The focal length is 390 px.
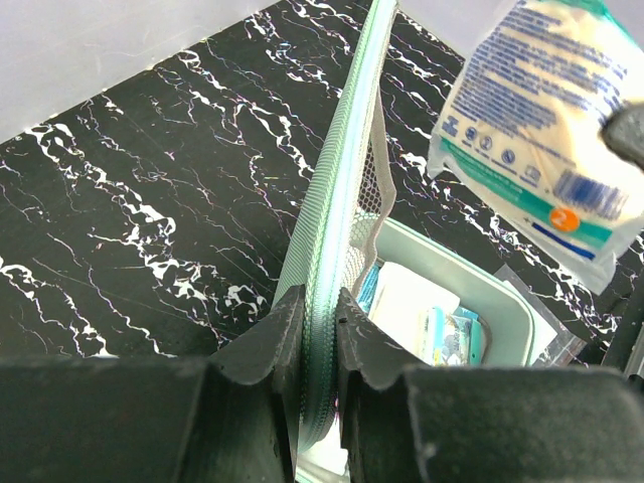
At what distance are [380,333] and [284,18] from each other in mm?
668

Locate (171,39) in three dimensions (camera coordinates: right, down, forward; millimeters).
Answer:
(-209, -282, 533)

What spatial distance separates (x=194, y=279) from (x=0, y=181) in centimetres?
24.1

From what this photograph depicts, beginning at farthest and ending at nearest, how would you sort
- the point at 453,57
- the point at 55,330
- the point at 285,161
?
the point at 453,57, the point at 285,161, the point at 55,330

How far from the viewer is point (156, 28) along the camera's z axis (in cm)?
50.2

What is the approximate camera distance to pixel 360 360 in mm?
79

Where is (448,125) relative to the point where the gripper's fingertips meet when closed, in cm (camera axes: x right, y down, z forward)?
(5.7, -7.2, 2.2)

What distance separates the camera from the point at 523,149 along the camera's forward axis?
0.487 ft

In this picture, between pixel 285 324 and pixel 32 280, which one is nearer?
pixel 285 324

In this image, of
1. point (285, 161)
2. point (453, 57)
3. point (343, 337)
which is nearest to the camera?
point (343, 337)

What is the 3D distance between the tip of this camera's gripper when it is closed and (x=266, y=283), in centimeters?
30.0

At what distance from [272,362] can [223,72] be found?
56.7cm

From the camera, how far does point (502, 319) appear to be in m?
0.434

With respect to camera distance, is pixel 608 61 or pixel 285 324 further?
pixel 608 61

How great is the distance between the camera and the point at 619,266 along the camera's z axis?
55.9 centimetres

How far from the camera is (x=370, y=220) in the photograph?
288 millimetres

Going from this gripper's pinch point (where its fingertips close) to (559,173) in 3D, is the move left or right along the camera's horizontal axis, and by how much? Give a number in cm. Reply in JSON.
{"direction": "right", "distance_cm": 8.7}

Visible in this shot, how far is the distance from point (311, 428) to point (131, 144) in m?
0.464

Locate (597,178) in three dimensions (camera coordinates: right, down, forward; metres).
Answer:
(0.094, -0.023, 0.134)

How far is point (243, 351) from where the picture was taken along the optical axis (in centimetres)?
8.4

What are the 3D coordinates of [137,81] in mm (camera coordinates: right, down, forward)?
(-250, -220, 521)

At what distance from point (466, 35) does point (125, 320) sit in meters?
0.730

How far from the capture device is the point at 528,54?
0.464 ft

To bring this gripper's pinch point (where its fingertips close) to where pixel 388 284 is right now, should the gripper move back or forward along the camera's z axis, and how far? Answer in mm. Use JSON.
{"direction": "forward", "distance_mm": 272}

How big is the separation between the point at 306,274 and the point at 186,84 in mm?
497

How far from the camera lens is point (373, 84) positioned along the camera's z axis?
166 mm

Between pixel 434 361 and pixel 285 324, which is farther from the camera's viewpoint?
pixel 434 361
